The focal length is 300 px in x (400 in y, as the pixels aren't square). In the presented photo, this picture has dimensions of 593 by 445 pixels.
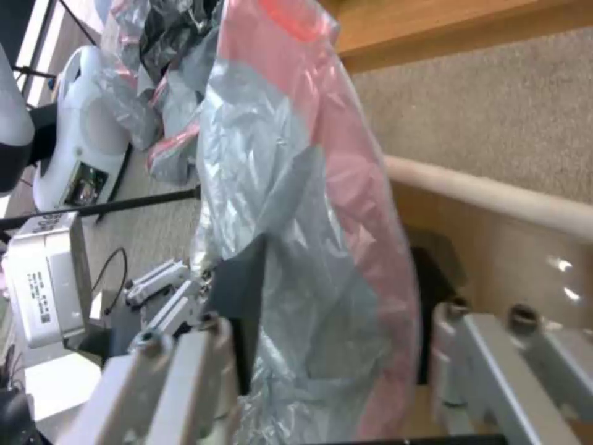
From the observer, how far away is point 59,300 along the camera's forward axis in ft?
0.446

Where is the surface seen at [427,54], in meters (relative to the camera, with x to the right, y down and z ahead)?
(0.207, -0.198, 0.471)

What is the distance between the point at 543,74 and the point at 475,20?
0.323 ft

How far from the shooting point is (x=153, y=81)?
90.1 cm

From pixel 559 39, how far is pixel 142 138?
1.117m

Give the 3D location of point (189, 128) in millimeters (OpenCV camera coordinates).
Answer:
(-264, -174, 743)

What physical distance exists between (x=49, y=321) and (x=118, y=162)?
1.224m

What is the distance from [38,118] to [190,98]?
726mm

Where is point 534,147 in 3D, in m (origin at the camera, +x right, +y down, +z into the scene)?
(0.289, -0.068, 0.361)

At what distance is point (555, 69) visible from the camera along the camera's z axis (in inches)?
14.32

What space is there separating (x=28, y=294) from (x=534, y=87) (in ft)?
1.666

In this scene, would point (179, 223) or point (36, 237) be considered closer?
point (36, 237)

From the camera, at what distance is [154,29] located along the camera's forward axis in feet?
2.935

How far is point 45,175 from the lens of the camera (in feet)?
3.774

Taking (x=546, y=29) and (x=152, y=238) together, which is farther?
(x=152, y=238)

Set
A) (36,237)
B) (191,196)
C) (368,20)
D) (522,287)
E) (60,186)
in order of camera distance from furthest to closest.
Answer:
(60,186) > (191,196) > (368,20) > (522,287) > (36,237)

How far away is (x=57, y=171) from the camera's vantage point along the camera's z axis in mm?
1121

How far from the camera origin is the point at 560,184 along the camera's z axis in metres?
0.337

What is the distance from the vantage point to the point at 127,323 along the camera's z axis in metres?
0.165

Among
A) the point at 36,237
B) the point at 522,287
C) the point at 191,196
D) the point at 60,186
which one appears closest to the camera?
the point at 36,237

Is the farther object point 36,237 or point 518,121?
point 518,121

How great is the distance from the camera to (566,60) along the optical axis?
0.358 meters

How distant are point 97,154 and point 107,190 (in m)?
0.118
